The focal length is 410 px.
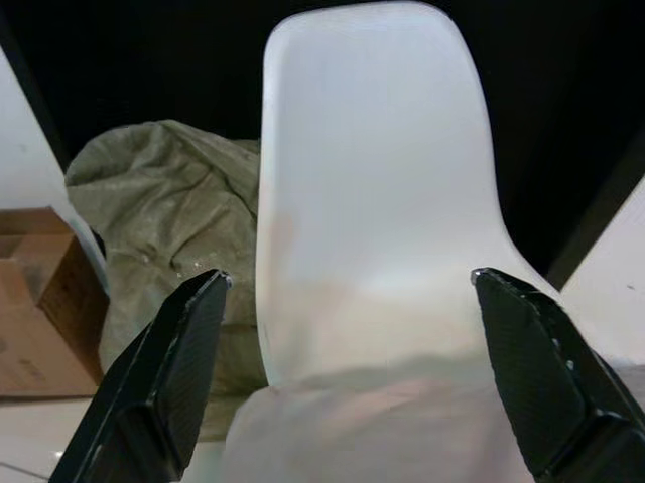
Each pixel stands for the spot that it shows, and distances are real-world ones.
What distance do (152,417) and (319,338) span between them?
0.51m

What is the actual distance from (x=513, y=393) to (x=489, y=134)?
0.55m

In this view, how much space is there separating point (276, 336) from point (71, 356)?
0.54 meters

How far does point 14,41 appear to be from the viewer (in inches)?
23.61

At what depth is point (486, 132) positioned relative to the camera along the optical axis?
57.2 cm

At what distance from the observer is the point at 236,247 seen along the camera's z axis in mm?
582

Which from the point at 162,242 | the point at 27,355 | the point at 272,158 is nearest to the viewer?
the point at 272,158

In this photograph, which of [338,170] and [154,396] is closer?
[154,396]

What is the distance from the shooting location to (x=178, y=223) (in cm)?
58.4

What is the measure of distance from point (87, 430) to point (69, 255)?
87.7 centimetres

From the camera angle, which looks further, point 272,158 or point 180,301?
point 272,158

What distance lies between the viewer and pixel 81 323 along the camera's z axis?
2.723ft

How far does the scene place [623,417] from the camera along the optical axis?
0.07 meters

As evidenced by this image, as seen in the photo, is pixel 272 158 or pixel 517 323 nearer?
pixel 517 323

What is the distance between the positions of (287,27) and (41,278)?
638mm

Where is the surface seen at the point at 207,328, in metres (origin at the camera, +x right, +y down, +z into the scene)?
(-0.027, 0.020, 0.093)

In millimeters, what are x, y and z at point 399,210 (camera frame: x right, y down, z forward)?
(103, -43, 582)

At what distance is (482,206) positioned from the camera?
633 millimetres

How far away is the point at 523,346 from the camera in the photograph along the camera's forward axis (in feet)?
0.29

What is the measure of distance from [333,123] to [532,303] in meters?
0.43

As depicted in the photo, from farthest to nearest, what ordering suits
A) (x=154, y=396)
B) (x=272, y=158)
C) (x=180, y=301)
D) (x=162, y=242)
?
(x=162, y=242) > (x=272, y=158) > (x=180, y=301) > (x=154, y=396)

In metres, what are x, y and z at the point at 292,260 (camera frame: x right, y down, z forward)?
(-0.043, 0.024, 0.514)

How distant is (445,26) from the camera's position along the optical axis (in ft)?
1.67
